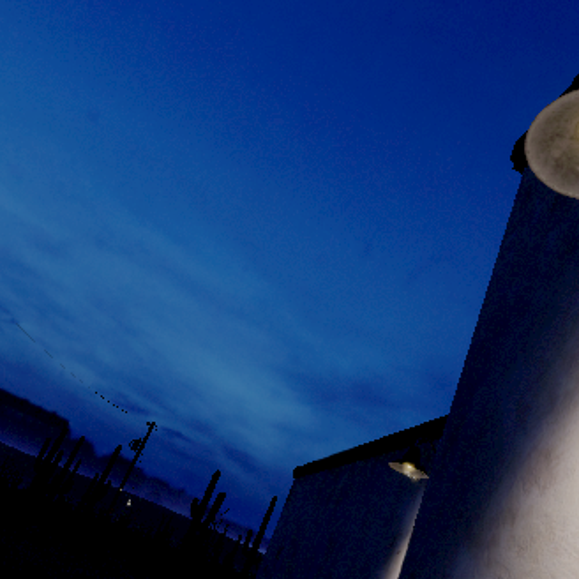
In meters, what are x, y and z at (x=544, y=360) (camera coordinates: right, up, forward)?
(1.16, -0.33, 2.44)

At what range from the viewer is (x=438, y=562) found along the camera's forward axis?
240cm

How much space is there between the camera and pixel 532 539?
6.22 ft

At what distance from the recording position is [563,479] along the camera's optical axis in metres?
1.91

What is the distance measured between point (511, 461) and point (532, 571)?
0.54 m

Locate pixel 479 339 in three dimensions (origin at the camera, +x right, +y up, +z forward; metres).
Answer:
(1.13, -0.31, 3.22)

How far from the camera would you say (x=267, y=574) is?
11535mm

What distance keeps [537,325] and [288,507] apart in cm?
1122

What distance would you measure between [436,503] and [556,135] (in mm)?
1783

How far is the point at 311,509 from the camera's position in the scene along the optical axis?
10.8 meters

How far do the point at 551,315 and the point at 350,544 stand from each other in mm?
6471

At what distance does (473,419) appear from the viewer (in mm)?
2786

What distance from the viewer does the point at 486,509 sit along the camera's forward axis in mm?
2266

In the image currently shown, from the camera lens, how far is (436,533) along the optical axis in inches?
100

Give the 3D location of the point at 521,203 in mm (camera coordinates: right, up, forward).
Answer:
(1514, 523, 3659)

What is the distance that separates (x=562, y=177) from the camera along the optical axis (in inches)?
78.3
